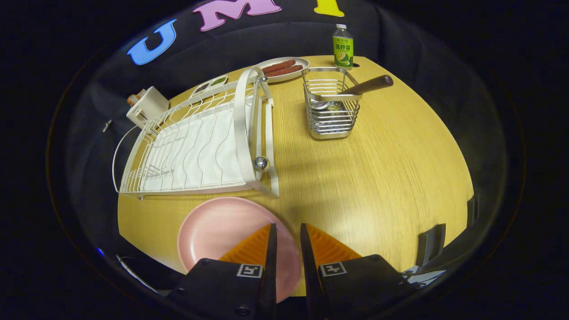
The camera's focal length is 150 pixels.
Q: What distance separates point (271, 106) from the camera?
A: 28.6 cm
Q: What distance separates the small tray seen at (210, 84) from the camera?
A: 43.1 cm
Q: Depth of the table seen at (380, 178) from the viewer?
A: 17.5 cm
